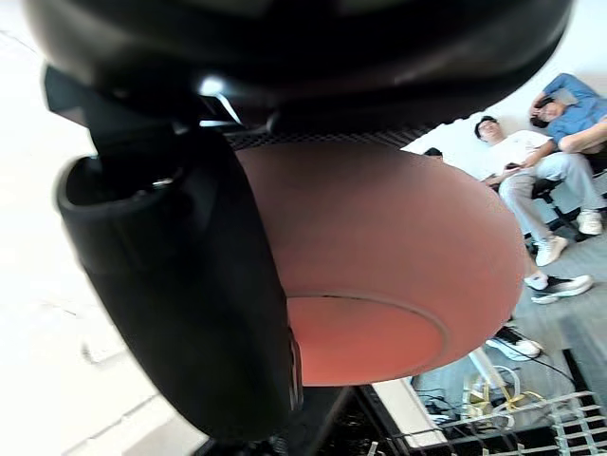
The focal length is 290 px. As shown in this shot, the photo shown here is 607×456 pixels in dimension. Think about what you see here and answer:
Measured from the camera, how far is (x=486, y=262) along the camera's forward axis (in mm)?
96

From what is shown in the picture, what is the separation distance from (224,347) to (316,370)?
9.2 cm

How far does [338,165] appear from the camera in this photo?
8.0cm

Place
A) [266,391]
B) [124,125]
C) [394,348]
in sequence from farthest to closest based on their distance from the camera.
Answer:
[394,348], [266,391], [124,125]

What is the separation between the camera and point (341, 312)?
0.11 metres

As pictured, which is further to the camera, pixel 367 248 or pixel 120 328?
pixel 367 248

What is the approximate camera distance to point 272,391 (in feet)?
0.25

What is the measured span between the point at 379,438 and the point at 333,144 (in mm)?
571

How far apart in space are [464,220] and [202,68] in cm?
8.3

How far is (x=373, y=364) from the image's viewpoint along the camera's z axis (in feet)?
0.45

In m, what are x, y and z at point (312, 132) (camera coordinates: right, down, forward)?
(0.001, -0.024, 0.069)

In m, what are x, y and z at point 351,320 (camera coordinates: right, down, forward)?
(0.017, 0.034, 0.113)

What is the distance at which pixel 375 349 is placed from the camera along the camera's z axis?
0.13 metres

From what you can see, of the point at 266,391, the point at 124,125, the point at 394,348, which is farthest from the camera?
the point at 394,348

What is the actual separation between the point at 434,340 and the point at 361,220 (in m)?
0.07

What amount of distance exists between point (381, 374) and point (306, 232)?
0.10 meters

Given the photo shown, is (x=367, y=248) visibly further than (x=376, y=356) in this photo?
No

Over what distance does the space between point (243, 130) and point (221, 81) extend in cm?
1.7

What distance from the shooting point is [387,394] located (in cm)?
56.8

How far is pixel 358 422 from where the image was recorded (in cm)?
48.5

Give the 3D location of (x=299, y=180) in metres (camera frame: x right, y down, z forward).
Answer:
(-0.002, -0.015, 0.080)

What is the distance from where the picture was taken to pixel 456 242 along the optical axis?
90 mm
